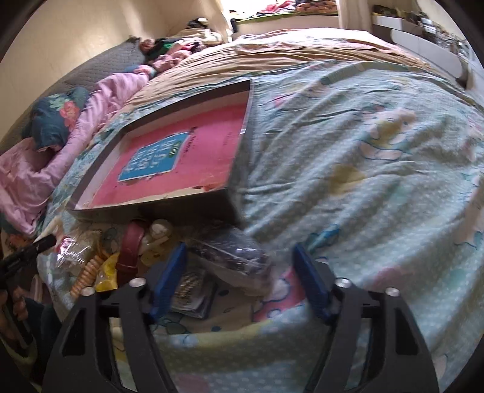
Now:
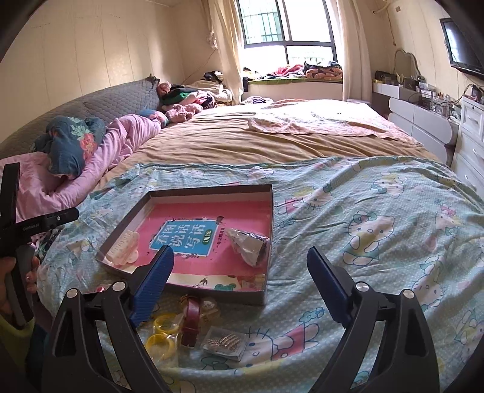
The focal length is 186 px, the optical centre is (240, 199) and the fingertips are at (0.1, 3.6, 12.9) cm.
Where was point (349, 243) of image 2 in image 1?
[365, 132]
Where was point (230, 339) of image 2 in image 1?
[185, 282]
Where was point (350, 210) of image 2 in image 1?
[358, 99]
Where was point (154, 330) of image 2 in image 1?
[102, 275]
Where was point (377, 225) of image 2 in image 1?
[398, 115]
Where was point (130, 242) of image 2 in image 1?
[102, 183]
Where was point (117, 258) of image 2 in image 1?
[88, 202]
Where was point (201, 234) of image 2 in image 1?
[169, 148]
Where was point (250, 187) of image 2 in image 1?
[226, 88]
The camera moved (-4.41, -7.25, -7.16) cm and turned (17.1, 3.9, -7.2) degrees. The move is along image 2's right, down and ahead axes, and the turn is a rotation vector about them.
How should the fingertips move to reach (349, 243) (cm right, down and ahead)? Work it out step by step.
Same point in image 1: (365, 132)
Lens distortion: too large to triangulate
Estimated depth ~ 23.7 cm
Right of the camera ~ 16.2 cm
Down from the camera ~ 6.7 cm
From the fingertips = (right, down, depth) - fingertips = (16.2, 6.7, 23.7) - (0.1, 3.6, 12.9) = (16.1, 3.1, 10.8) cm
Would closing now pinch that exact spot? no
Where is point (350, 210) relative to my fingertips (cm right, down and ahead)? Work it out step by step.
Same point in image 1: (358, 99)
Lens distortion: too large to triangulate
Estimated depth ~ 29.2 cm
Right of the camera ~ 19.9 cm
Down from the camera ~ 2.1 cm
From the fingertips = (right, down, depth) - fingertips = (19.9, 2.1, 29.2) - (0.1, 3.6, 12.9) = (19.8, -1.5, 16.3) cm
Would closing now pinch that exact spot? no
